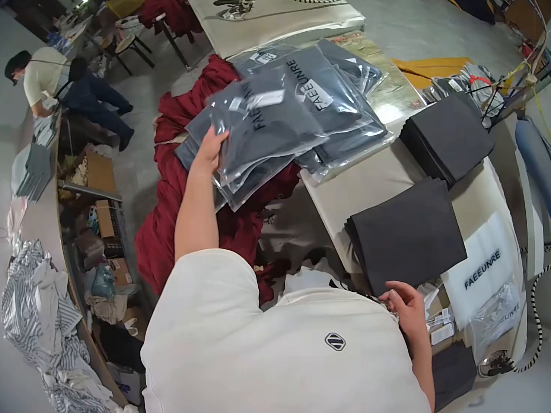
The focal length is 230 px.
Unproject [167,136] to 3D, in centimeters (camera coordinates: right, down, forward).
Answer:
(-48.8, -31.8, 92.5)

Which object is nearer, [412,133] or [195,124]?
[412,133]

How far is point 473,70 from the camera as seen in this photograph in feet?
3.265

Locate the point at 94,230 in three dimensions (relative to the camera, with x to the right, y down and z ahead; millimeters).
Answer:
(-1462, 177, 1420)

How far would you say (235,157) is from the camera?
0.544 m

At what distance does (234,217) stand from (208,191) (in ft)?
0.877

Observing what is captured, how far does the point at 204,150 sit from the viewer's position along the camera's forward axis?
1.842 ft

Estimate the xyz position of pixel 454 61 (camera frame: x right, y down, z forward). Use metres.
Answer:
(1.795, -1.509, 1.438)

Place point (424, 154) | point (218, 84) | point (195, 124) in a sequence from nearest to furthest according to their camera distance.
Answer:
point (424, 154)
point (195, 124)
point (218, 84)

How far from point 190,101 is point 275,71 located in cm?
42.8

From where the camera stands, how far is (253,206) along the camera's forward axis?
2.727 ft

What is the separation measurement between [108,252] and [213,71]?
1494mm

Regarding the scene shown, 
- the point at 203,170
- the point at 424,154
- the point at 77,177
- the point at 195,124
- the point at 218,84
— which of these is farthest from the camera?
the point at 77,177

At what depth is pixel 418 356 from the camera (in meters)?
0.335

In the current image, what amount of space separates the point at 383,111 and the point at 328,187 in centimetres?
42.9

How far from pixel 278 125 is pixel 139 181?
5.778 ft

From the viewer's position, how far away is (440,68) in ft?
4.769

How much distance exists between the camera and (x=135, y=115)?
5.943 feet

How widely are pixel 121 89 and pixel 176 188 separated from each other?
5.597 ft

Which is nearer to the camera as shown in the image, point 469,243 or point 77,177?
point 469,243

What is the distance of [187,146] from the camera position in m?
0.842

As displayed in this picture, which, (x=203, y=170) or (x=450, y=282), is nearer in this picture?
(x=203, y=170)

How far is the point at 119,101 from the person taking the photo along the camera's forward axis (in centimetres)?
175.2
